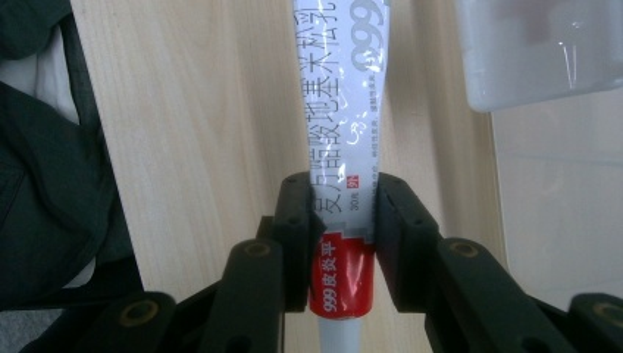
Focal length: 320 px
Question: The surface at (146, 77) vs the surface at (391, 303): is the first one farther from the camera?
Answer: No

Question: Tell me whether the surface at (594, 149) is closer to the camera than the surface at (34, 22).
Answer: Yes

Question: If you stretched a string from the surface at (125, 130) straight to the surface at (34, 22), how long would it be?
Answer: 146 mm

Question: Can you tell if the surface at (152, 205) is more than 380 mm away from the camera?
Answer: No

Question: Depth reading at the surface at (265, 146)?
Answer: 174 mm

Question: What's the range from the camera to the surface at (125, 130)?
Answer: 169 mm

